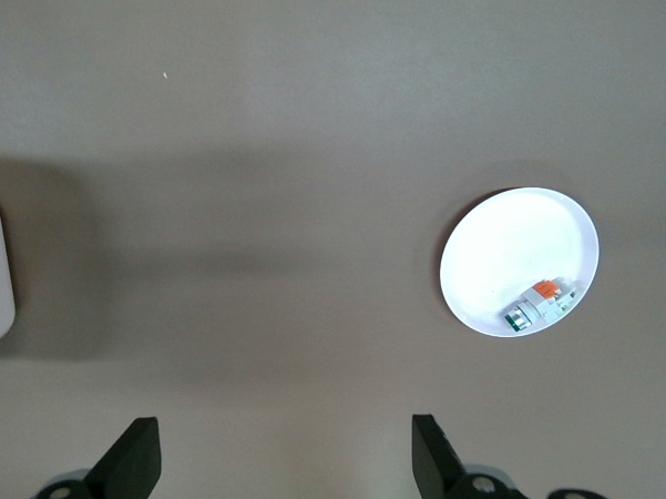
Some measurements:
<question>Relative to the gripper, is the white plate at (x=524, y=237) on the left? Format: JSON</question>
<answer>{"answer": false}</answer>
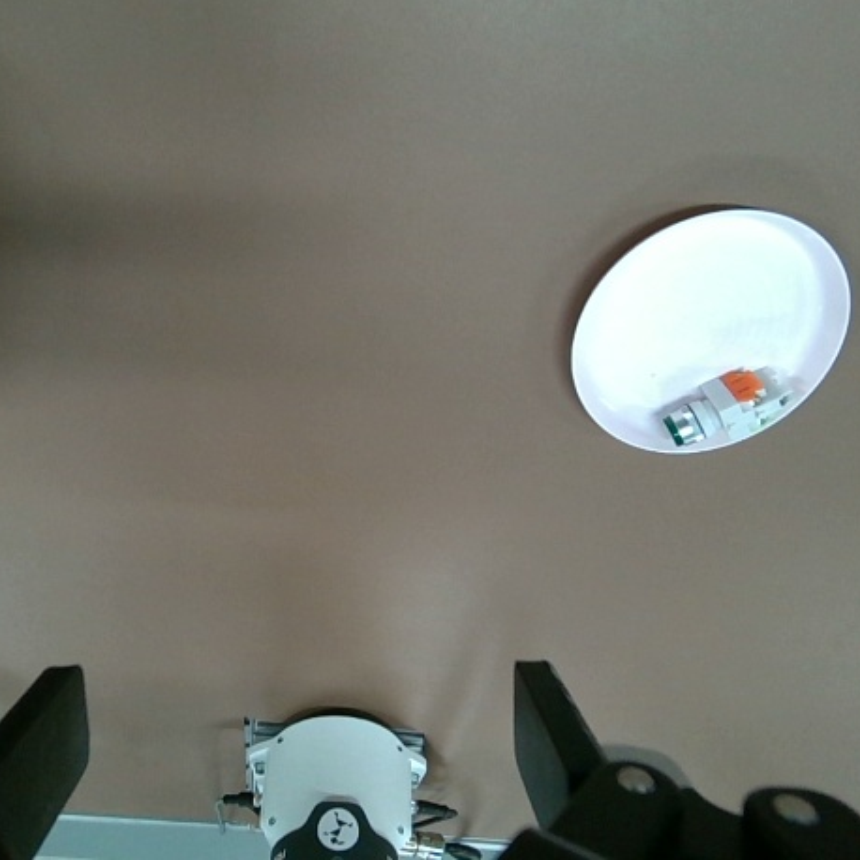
<question>Relative to the gripper, is the white plate at (x=733, y=288) on the left? Format: JSON</question>
<answer>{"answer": false}</answer>
